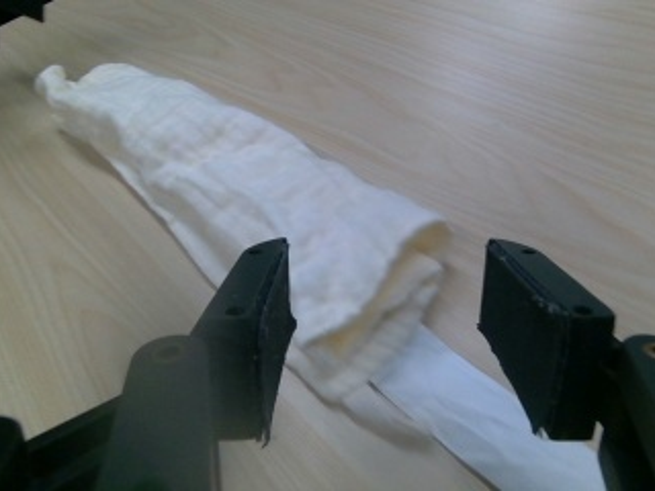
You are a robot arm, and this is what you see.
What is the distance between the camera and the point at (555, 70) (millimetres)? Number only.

247

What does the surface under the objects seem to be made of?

It seems to be made of light wood or a wood-effect laminate.

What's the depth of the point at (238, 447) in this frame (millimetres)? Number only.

159

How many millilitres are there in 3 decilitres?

There are 300 millilitres in 3 decilitres.

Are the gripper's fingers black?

Yes, the gripper's fingers are black.

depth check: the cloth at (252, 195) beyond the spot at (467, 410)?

yes

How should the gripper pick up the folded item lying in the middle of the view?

It should pinch a thick part of the folds gently but firmly and lift slowly so that it doesn't slip or unfold.

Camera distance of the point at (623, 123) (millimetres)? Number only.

213

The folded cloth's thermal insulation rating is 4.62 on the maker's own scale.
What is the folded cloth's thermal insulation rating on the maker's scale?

The folded cloth's thermal insulation rating is 4.62 on the maker's scale.

